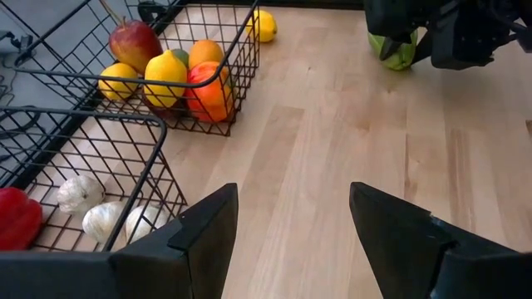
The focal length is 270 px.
If someone denied that the red apple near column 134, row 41 is farther from the camera than the whitish bulb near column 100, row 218, would they be wrong or right?
wrong
If the gripper were directly over the red pepper near column 21, row 210 but should be over the yellow lemon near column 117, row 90, which way should it shift to correct the error, right or left?
right
If the yellow lemon and the red pepper near column 21, row 210 swapped places, which way would the yellow lemon have to move across the image, right or left?
left
Suppose the red apple is slid to the left in the camera's view while the gripper stays still. Relative to the gripper, is the red apple moving toward it or away from it?
away from it
To slide the whitish bulb away from the centre of the photo, which side of it should you push on, left or right?
right
If I add a logo on one half, which half keeps it off the red apple, right or left?
right
